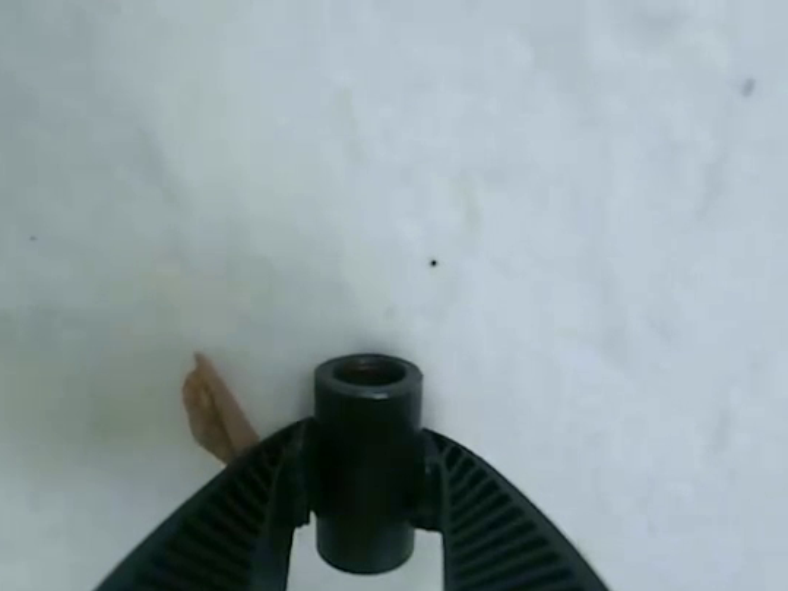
Operator: i need the depth for the black sleeve at x=367, y=461
Reply in plain English.
Robot: About 10.7 cm.
Operator: Find the true width of the black sleeve at x=367, y=461. Reply in plain English.
Robot: Around 1.7 cm across.
Operator: Determine the length of the black sleeve at x=367, y=461. Reply in plain English.
Robot: Estimated 3.9 cm.
